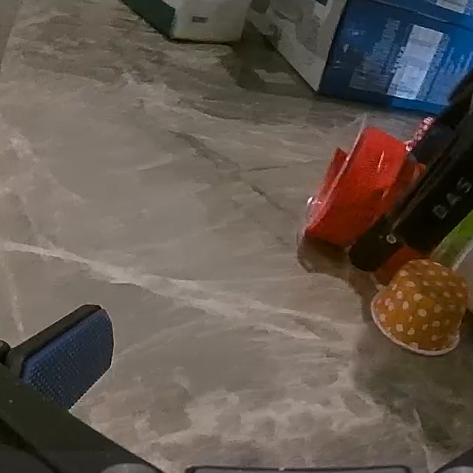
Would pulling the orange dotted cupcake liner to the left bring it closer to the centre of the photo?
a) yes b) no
a)
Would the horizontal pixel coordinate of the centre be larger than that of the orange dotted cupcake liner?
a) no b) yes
a)
